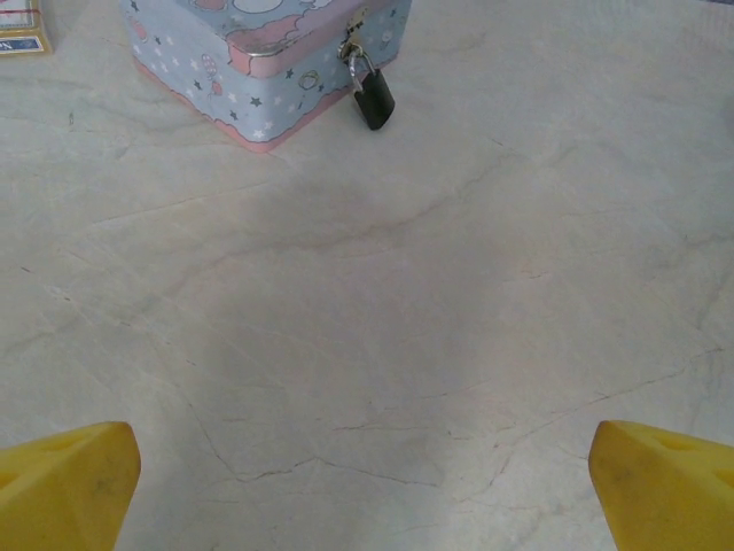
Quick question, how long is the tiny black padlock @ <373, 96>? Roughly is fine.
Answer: 52 mm
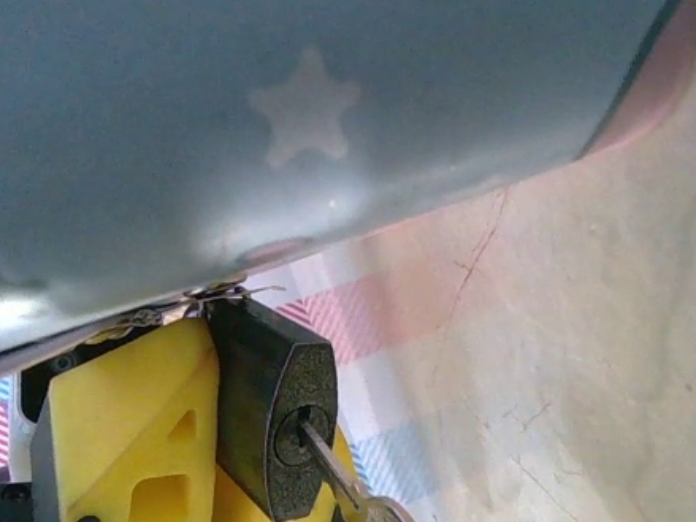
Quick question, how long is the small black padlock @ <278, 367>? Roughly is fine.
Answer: 35 mm
